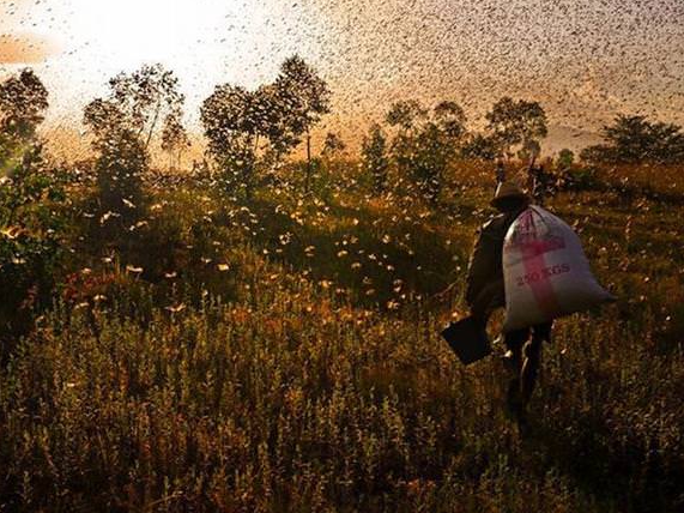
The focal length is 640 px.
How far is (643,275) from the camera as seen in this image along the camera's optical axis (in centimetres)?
1075

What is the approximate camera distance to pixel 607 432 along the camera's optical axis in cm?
554

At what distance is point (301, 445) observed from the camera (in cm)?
511

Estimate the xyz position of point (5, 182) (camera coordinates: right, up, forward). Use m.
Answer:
(-4.41, 0.97, 8.31)

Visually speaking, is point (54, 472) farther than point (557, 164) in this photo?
No

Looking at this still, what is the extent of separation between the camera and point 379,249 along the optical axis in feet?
37.9

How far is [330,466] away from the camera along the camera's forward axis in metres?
4.81

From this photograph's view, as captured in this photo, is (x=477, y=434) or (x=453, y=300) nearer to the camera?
(x=477, y=434)

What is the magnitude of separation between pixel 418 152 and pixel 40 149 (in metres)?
10.4

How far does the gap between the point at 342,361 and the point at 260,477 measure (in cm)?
207

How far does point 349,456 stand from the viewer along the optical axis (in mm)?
4827

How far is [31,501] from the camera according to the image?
4.27 m

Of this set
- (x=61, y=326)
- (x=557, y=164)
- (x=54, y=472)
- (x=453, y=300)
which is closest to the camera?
(x=54, y=472)

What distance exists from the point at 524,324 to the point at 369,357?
208cm

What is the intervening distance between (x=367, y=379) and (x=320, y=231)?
22.2 ft

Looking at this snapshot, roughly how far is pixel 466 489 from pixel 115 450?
8.59 feet

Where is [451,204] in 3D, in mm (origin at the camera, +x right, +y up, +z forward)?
(2955, 1414, 17277)

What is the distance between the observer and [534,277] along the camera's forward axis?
4.98 m

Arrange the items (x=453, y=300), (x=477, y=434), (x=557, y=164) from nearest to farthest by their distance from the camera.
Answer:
(x=477, y=434), (x=453, y=300), (x=557, y=164)

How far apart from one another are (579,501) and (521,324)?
4.44ft

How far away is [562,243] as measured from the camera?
4.95 m

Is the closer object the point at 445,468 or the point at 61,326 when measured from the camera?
the point at 445,468

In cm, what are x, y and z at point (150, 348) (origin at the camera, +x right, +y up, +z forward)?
(-195, -93, 647)
